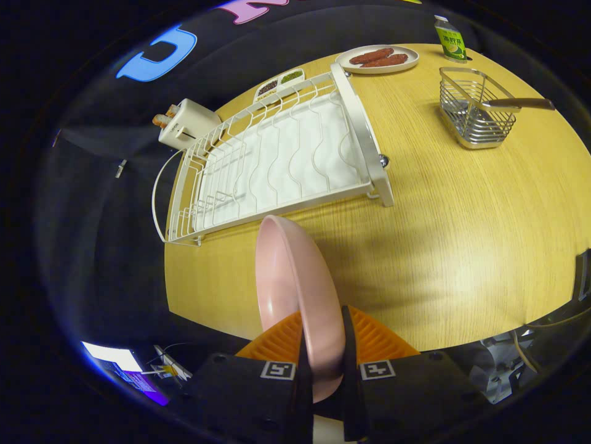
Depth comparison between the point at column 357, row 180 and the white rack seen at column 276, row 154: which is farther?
The white rack seen at column 276, row 154
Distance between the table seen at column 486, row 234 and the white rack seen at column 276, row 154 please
335 mm
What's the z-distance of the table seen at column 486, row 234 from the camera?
142 mm
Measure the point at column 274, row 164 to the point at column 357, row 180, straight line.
148 mm
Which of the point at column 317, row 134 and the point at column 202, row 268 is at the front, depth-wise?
The point at column 317, row 134
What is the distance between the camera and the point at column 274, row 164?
327 mm
